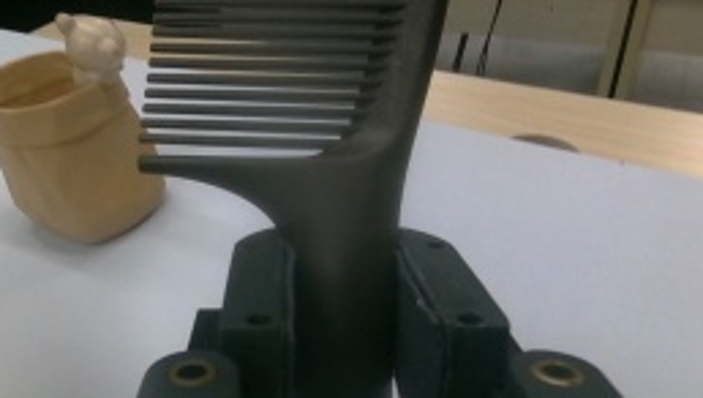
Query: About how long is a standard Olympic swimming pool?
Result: 50 metres
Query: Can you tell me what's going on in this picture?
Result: A dark gripper is holding a comb upright over a white surface, with a tan pot-like container topped by a small pale animal figure off to the left.
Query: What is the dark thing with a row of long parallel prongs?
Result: It is a wide-tooth comb.
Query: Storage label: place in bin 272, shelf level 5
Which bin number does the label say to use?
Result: Bin 272
Query: Distance between the small tan cup at (66, 145) and the comb at (350, 162) please
Roughly is fine.
Result: Approximately 22cm
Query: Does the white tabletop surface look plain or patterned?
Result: Plain
